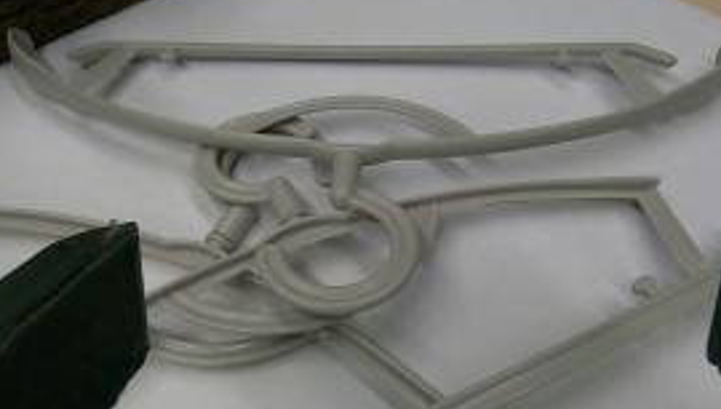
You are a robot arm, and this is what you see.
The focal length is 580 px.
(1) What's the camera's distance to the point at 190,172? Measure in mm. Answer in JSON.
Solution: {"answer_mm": 298}
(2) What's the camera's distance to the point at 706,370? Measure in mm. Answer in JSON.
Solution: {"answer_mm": 228}
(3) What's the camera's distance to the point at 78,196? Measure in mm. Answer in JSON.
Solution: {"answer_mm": 290}
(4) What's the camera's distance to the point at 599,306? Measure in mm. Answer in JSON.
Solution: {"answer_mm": 246}
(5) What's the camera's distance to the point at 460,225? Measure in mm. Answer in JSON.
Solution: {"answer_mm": 273}
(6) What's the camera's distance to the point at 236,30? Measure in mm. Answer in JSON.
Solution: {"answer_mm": 373}
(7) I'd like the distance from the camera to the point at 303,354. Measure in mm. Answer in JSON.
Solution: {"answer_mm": 236}
